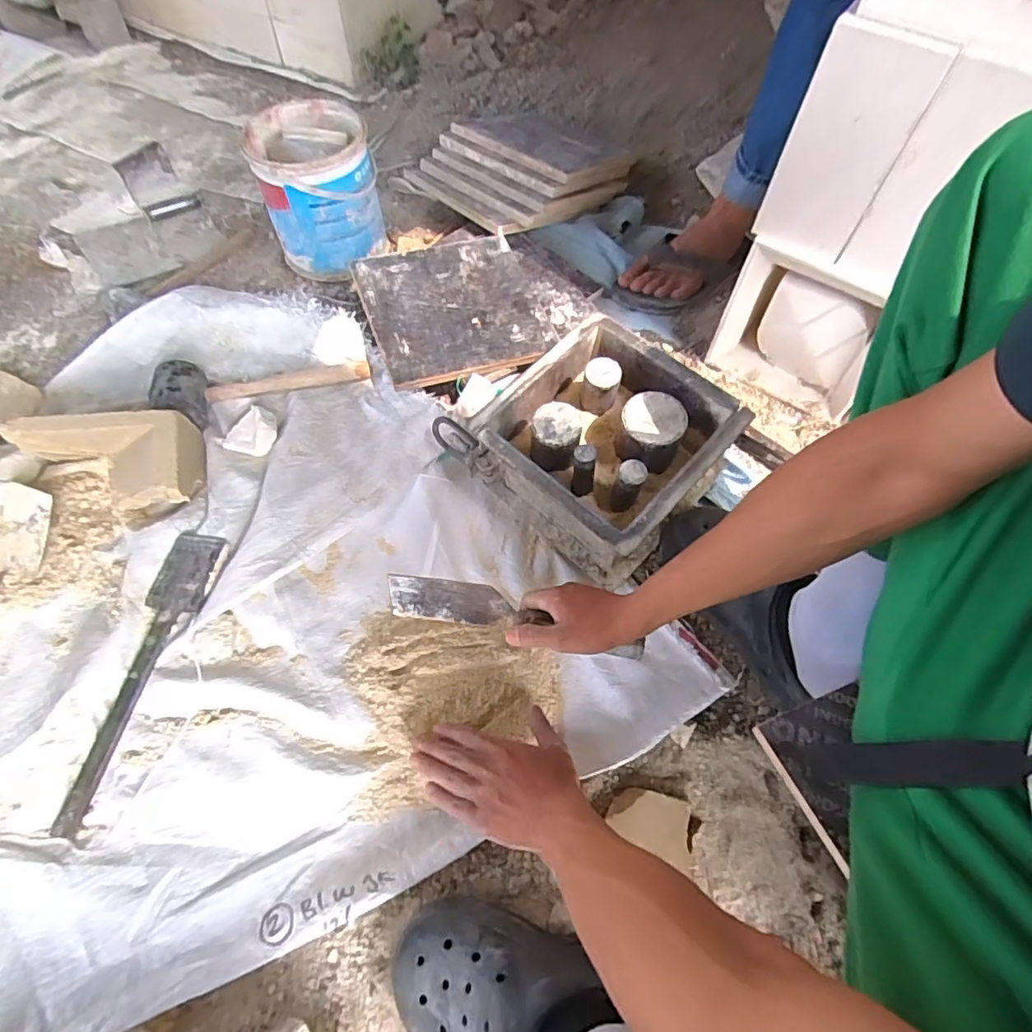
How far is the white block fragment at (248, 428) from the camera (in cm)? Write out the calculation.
Opposite edges: (265, 408), (238, 453)
Real size ≈ 7.1 cm
Apparent size = √((265 - 238)² + (453 - 408)²) = 52 px
Focal length ≈ 550 px
Distance = focal length × real size / apparent size = 550 × 7.1 / 52 = 75.1 cm
